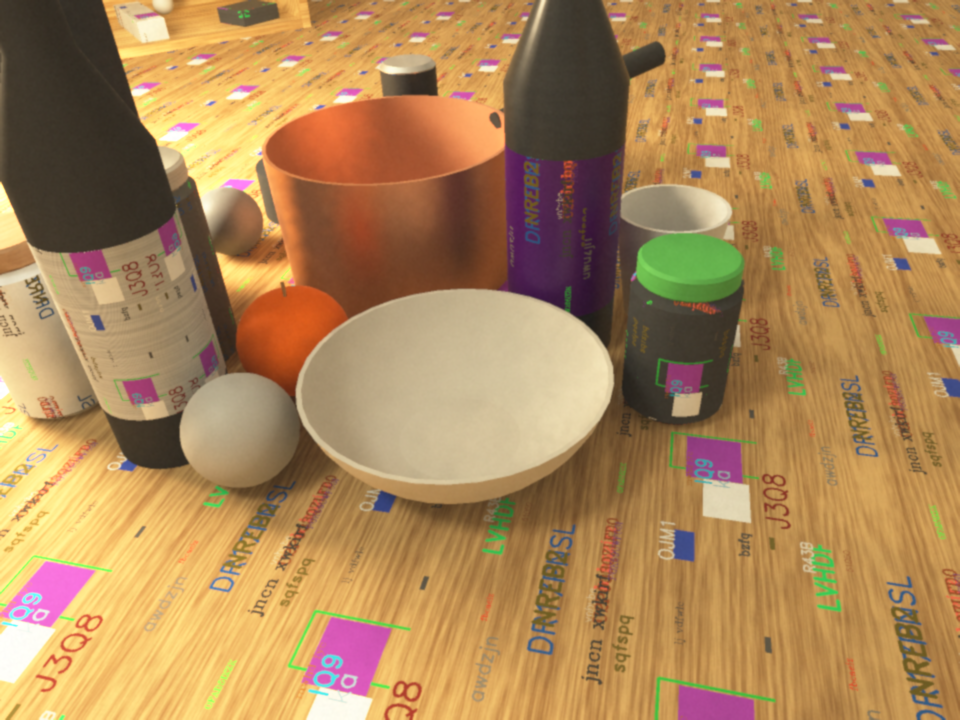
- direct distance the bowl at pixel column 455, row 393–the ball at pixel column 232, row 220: 284 mm.
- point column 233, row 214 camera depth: 645 mm.
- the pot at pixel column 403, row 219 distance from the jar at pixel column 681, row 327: 215 mm.
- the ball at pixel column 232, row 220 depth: 645 mm.
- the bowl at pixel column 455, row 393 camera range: 499 mm.
